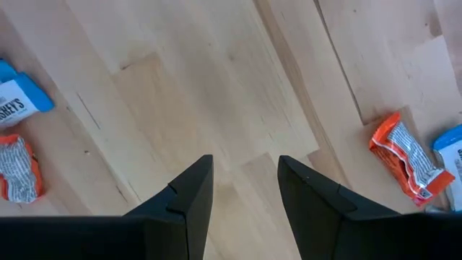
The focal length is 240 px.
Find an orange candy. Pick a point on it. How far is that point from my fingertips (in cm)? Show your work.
Where the fingertips would meet: pixel (252, 168), depth ≈ 10.9 cm
Orange candy: pixel (404, 160), depth ≈ 20.1 cm
Forward = object depth − fingertip depth = 20.1 − 10.9 = 9.2 cm
Right of the fingertips ≈ 14.1 cm
Down from the fingertips ≈ 0.9 cm
Distance = √(forward² + right² + down²) = √(9.2² + 14.1² + 0.9²) = 16.9 cm
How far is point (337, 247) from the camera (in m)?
0.061
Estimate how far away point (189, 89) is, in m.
0.200
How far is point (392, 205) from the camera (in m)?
0.231
